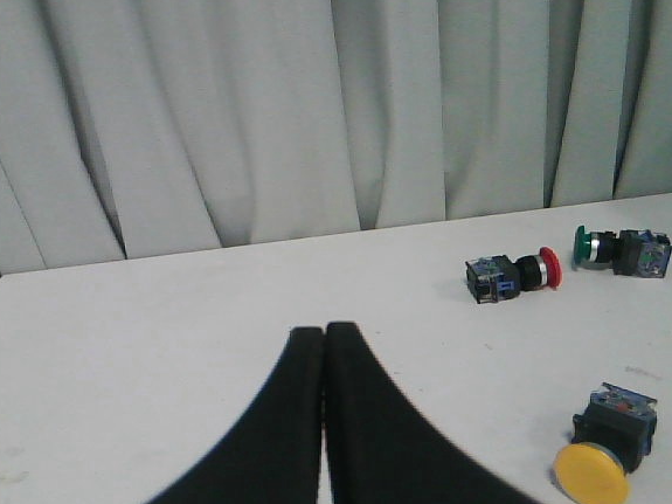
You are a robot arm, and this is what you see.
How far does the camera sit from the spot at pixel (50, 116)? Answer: ~58.3 cm.
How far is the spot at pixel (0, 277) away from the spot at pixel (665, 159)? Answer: ~77.9 cm.
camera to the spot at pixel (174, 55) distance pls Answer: ~56.5 cm.
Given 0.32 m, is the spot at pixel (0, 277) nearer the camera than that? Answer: No.
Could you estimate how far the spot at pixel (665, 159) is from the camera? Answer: ~65.8 cm.
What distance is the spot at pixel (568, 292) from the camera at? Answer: ~52.1 cm.
